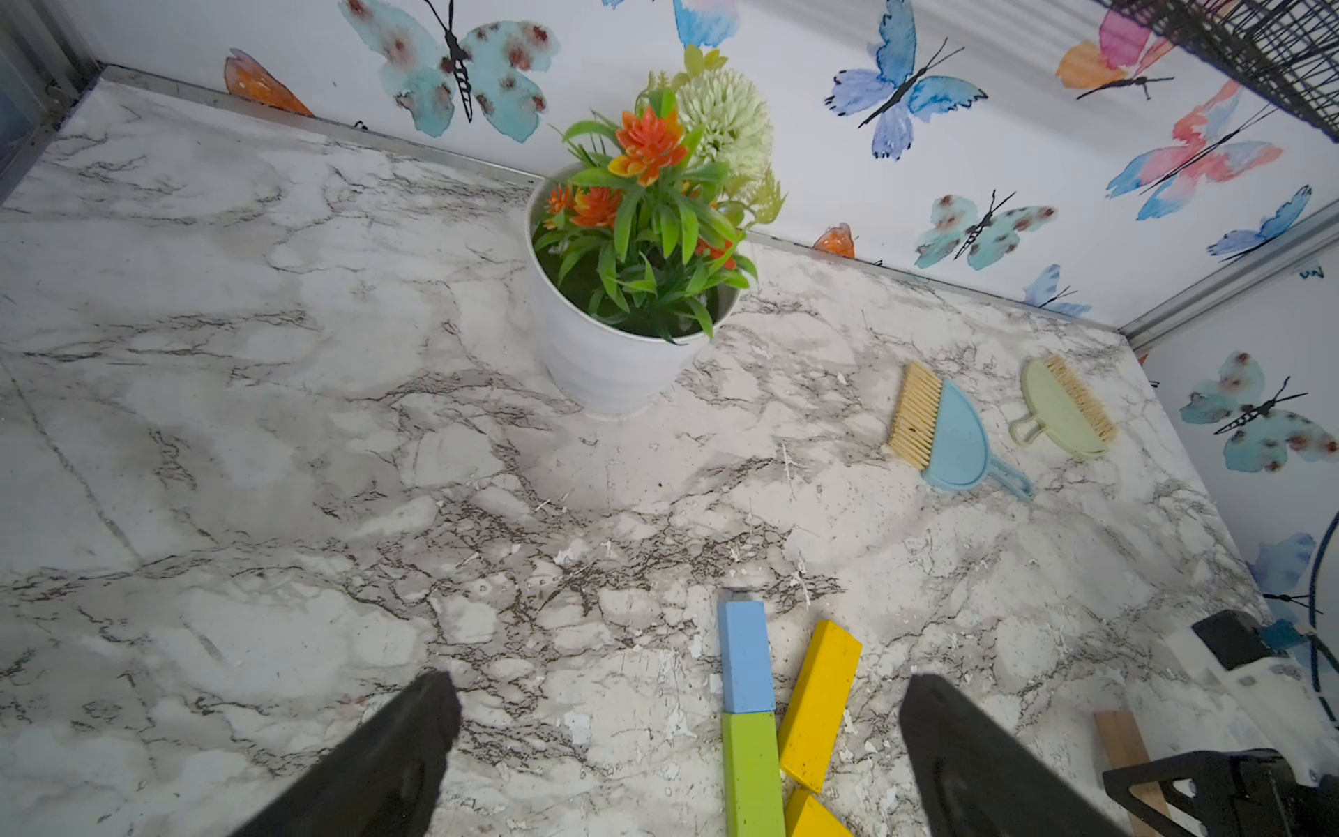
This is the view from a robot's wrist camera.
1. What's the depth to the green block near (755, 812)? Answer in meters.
about 0.262 m
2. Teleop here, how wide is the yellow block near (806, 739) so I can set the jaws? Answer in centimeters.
about 3.5 cm
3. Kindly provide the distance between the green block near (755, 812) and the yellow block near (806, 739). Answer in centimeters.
about 4.9 cm
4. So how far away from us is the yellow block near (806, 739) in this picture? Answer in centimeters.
about 28.6 cm
